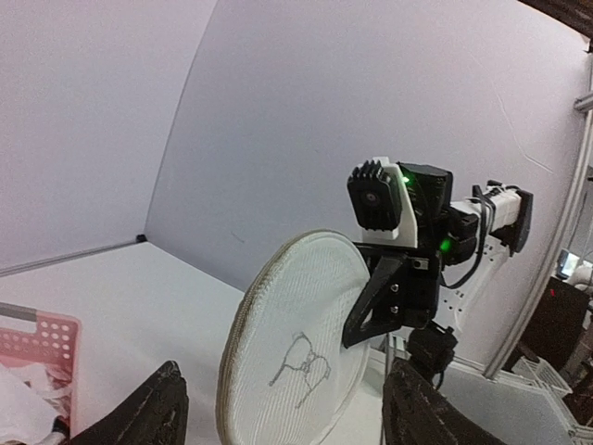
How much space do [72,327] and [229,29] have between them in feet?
2.649

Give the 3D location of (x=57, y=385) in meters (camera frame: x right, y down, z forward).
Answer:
(-0.280, 0.203, 0.274)

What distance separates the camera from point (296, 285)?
0.534ft

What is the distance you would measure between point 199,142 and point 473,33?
765mm

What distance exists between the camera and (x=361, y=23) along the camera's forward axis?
2.174 ft

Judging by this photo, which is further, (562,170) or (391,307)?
(562,170)

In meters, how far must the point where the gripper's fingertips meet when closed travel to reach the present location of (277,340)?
0.060

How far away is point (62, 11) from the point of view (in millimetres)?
390

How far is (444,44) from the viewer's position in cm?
61.1

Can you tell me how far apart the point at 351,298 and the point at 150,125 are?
0.740 m

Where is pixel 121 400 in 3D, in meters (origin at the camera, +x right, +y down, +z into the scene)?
(-0.215, 0.235, 0.322)

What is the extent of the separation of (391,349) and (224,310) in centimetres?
39.6

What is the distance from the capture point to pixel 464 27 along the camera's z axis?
0.588m

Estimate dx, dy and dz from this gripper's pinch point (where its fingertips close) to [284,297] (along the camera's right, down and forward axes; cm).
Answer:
(-0.1, -1.3, 6.3)

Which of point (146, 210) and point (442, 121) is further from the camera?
point (146, 210)

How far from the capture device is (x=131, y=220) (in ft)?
2.684

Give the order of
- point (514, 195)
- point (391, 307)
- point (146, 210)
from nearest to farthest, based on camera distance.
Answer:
point (391, 307)
point (514, 195)
point (146, 210)

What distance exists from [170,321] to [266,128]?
0.494 m

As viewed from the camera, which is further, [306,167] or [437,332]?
[306,167]

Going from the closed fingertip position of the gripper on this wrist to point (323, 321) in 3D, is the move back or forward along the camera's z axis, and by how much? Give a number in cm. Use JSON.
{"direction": "forward", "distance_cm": 9.7}

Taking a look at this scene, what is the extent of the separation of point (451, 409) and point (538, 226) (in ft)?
2.480

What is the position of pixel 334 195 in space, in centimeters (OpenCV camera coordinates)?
(10.6, -5.2, 72.2)

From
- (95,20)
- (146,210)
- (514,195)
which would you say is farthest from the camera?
(146,210)

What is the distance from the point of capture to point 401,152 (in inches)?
26.31

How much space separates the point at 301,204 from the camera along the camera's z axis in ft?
2.450

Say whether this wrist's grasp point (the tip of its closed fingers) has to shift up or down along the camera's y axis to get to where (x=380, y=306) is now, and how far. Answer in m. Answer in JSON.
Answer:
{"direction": "down", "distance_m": 0.021}

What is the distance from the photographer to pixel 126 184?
0.755 metres
